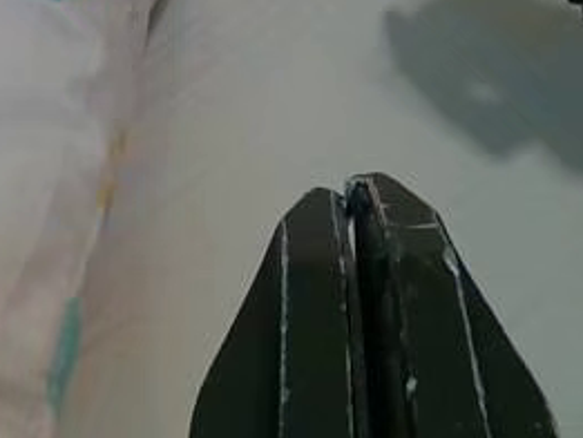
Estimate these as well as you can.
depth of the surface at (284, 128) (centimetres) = 34.5
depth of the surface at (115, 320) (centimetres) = 31.7
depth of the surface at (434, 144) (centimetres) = 33.2
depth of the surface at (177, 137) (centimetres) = 35.1
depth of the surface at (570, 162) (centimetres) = 32.0
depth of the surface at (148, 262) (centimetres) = 32.6
